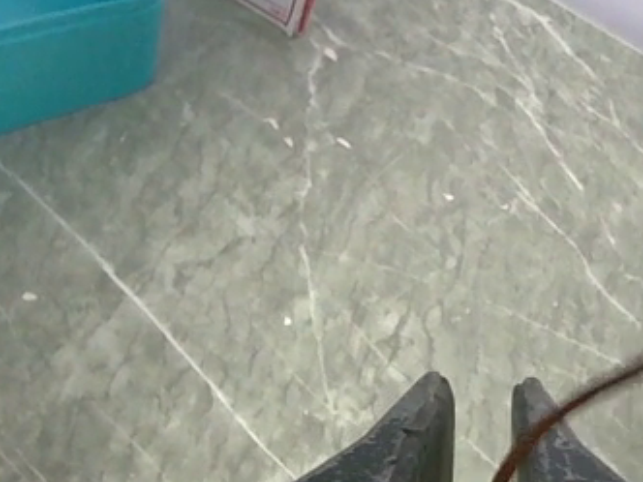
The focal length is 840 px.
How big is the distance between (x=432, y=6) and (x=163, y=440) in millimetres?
373

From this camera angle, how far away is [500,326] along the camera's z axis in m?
0.44

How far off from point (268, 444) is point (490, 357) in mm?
125

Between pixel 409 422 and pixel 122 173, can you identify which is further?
pixel 122 173

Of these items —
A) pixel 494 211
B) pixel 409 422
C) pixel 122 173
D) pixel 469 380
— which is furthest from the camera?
pixel 494 211

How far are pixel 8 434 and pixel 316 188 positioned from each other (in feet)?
0.64

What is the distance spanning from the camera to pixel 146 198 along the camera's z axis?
43.4 centimetres

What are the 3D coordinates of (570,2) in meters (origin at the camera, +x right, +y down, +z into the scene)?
(0.215, -0.207, 0.709)

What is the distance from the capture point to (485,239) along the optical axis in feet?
1.55

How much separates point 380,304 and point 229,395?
0.299 feet

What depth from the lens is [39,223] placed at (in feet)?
1.35

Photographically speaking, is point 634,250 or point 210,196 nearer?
point 210,196

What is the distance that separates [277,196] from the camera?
0.46 meters

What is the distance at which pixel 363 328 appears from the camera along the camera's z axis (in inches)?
16.35

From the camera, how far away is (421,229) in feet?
1.53

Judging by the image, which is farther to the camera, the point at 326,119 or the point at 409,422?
the point at 326,119

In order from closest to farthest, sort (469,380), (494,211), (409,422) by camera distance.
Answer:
(409,422) < (469,380) < (494,211)

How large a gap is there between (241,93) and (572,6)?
35.7cm

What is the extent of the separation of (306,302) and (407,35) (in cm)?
23.5

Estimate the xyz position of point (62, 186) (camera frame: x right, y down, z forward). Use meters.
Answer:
(-0.116, -0.024, 0.426)

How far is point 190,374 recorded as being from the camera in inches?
14.97

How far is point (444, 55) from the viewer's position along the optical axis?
1.868ft

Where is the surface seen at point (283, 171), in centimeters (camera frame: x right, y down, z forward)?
(-1.8, -3.7, 46.7)
